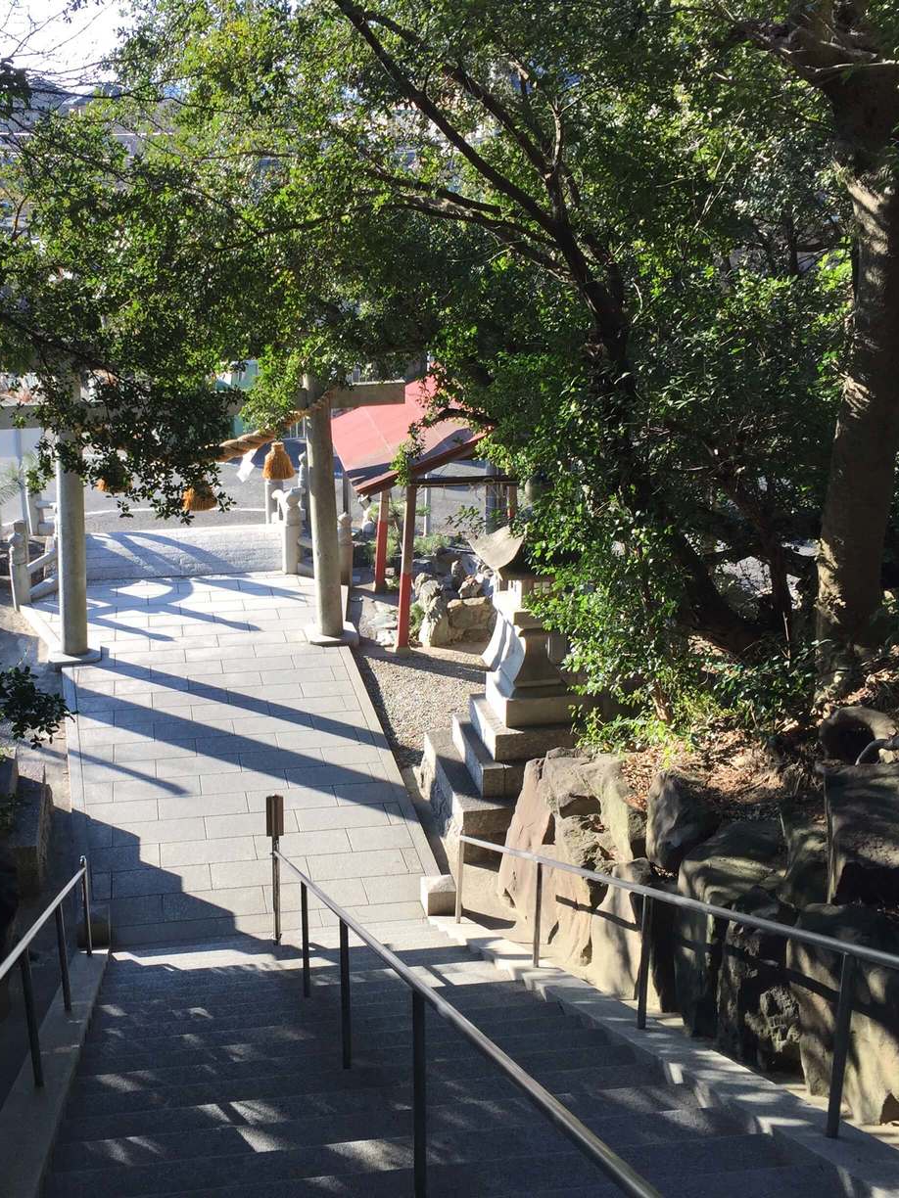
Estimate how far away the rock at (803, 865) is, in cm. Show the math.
Opposite edges: (804, 811), (802, 908)
Real size ≈ 39.9 cm
Apparent size = √((804 - 802)² + (908 - 811)²) = 97 px
Focal length ≈ 1160 px
Distance from the camera = focal length × real size / apparent size = 1160 × 39.9 / 97 = 477.2 cm
